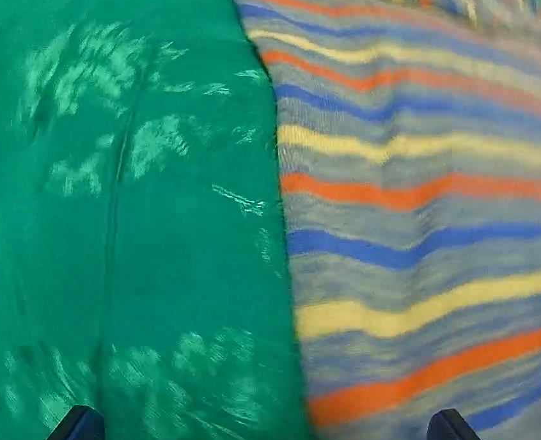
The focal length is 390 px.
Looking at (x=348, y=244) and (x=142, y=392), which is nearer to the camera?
(x=142, y=392)

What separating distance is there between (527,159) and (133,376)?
24.0 cm

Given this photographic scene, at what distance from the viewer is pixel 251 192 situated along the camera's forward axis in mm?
156

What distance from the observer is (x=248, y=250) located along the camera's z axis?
142 mm

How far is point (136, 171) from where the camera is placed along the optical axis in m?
0.152

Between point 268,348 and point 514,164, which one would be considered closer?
point 268,348

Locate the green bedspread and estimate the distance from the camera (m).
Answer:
(13, 195), 0.138 m

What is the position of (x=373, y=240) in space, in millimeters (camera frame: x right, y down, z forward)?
(40, 7, 150)

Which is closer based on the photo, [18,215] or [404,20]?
[18,215]

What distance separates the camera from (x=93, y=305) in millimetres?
122

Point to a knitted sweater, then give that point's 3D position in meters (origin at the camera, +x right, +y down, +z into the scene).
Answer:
(447, 208), at (0.081, -0.008, 0.169)

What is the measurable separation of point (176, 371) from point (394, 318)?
80 millimetres

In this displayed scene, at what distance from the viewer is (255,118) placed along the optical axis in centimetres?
17.8

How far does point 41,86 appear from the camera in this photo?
0.173 metres

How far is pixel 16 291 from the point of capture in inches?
4.70

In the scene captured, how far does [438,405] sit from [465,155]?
130mm

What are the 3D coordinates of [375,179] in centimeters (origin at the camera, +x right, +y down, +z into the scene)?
(4.5, -1.9, 16.8)

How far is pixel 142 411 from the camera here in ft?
0.356

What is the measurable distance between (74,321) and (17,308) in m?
0.024
